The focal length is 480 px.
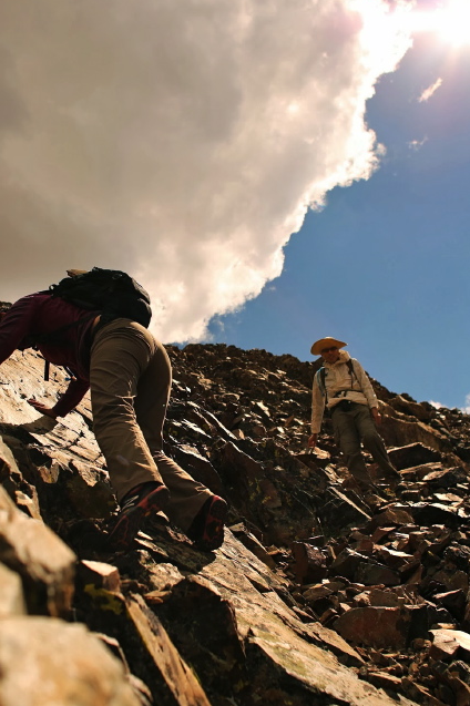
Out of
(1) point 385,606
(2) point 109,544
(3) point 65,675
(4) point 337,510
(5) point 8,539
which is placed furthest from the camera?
(4) point 337,510

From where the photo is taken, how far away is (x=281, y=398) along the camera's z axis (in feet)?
55.3

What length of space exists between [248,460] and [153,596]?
538 cm

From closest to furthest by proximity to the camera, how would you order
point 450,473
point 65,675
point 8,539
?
point 65,675 < point 8,539 < point 450,473

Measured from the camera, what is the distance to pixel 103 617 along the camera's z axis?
2573 millimetres

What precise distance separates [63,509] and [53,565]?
2.40 meters

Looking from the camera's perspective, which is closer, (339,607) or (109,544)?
(109,544)

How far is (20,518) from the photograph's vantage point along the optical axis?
2.19 m

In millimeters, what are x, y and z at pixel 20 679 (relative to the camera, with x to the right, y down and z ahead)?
(-600, 915, 1285)

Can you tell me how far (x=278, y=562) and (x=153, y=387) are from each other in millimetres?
2990

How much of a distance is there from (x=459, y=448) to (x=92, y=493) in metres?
13.9

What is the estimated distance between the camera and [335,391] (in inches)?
415

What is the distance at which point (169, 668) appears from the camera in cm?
256

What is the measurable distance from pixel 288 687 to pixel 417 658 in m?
1.65

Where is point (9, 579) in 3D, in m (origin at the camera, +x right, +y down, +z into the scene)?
(-0.83, 0.83, 1.69)

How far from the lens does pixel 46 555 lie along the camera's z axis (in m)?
2.03

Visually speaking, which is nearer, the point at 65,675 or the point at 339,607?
the point at 65,675

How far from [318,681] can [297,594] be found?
2067 mm

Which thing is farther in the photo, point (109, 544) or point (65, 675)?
point (109, 544)

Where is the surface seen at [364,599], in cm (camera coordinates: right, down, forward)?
(132, 255, 500)

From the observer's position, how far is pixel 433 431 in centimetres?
1601

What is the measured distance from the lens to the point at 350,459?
10325 mm

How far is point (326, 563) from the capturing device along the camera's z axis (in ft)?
20.2
